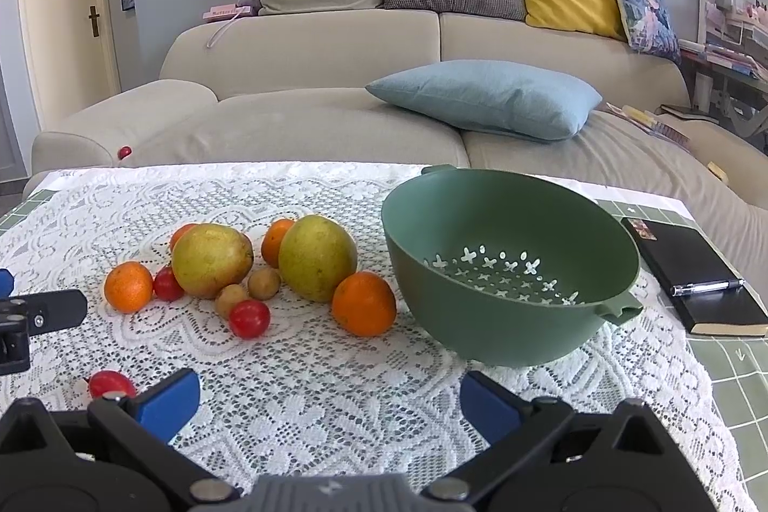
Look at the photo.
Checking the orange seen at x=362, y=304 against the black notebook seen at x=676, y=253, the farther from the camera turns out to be the black notebook.
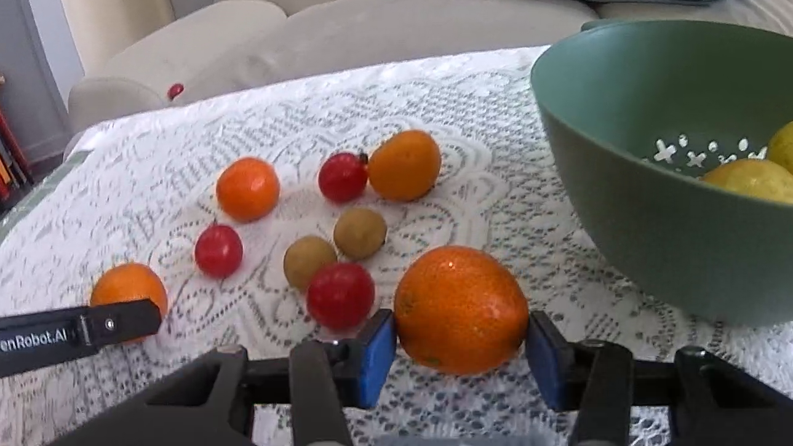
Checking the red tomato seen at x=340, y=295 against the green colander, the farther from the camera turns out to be the green colander.
